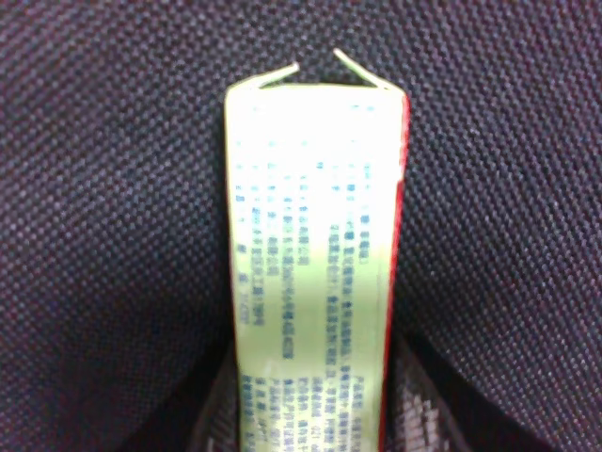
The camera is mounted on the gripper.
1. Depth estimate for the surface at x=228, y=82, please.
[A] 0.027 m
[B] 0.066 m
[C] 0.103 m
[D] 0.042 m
[C] 0.103 m
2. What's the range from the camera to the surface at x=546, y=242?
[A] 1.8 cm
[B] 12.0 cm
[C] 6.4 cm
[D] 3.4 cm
[B] 12.0 cm
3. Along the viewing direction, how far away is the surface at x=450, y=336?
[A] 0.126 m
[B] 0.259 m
[A] 0.126 m
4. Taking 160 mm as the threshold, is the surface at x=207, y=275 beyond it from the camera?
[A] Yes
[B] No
[B] No
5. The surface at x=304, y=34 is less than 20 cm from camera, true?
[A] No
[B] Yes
[B] Yes
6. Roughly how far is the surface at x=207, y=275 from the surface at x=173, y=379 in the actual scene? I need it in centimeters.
2.6 cm
